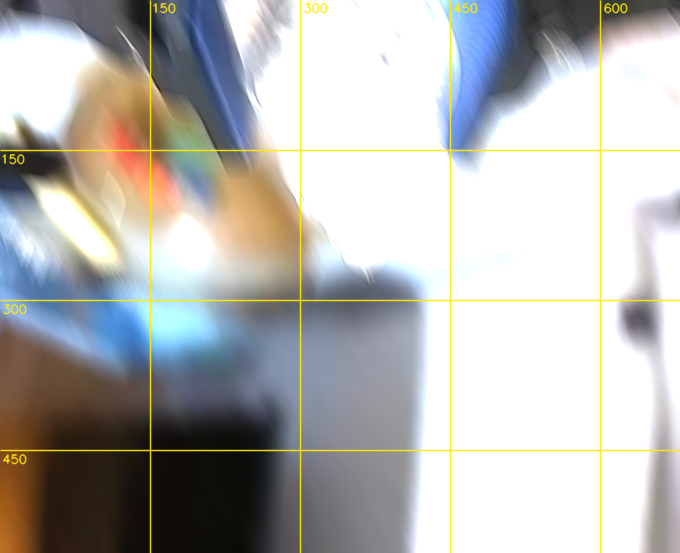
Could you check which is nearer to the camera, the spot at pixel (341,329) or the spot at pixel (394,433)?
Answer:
The spot at pixel (394,433).
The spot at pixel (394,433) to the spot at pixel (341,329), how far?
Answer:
14.6 centimeters.
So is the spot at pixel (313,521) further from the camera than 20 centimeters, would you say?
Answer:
Yep.
